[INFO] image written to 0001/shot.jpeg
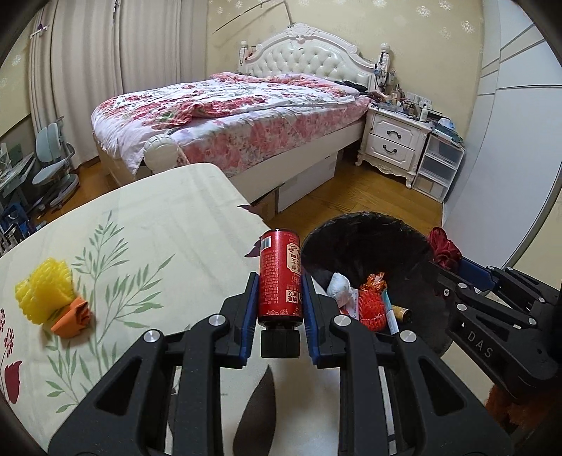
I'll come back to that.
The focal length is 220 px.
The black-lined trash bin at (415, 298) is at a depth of 315 mm.
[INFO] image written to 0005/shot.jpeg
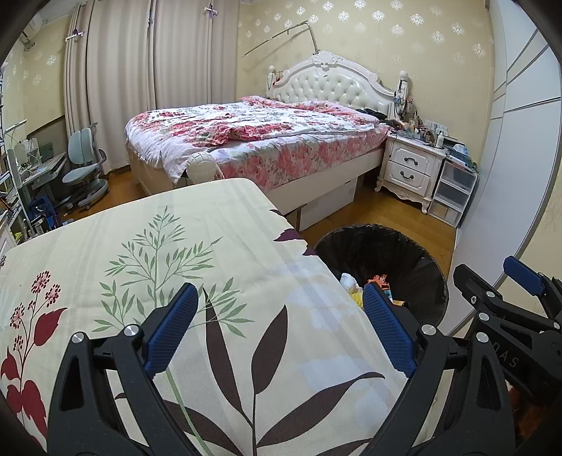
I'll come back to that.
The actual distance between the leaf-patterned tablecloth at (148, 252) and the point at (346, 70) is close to 2467 mm.
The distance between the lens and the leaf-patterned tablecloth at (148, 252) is 254 mm.
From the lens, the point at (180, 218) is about 321 mm away.
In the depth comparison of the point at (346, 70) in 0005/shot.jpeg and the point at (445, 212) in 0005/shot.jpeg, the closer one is the point at (445, 212) in 0005/shot.jpeg.
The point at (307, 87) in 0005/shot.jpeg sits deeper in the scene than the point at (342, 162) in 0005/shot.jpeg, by 970 mm.
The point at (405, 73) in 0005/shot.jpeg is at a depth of 1406 mm.
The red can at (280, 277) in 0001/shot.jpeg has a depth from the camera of 106 mm.
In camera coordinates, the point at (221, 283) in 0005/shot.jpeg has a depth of 226 mm.
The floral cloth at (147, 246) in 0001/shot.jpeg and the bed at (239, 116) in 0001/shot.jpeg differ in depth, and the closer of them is the floral cloth.
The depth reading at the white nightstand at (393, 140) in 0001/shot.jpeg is 1447 mm.
